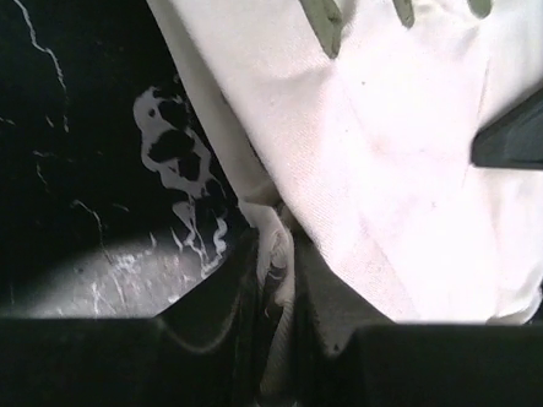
[request] does the camera sit more than 20 cm from the point at (280, 124)
A: Yes B: No
[reply] B: No
[request] Quick one: depth of the point at (479, 125)?
A: 18.9 cm B: 10.9 cm
[reply] A: 18.9 cm
[request] Pick the farther one: the point at (282, 90) or the point at (407, 114).
A: the point at (407, 114) B: the point at (282, 90)
[reply] A: the point at (407, 114)
[request] please estimate depth for the point at (336, 172)
A: 25.8 cm B: 4.0 cm C: 13.8 cm D: 7.4 cm
[reply] C: 13.8 cm
[request] Estimate how far from the lens the point at (530, 167) is.
A: 19.1 cm B: 12.5 cm C: 8.2 cm
[reply] A: 19.1 cm
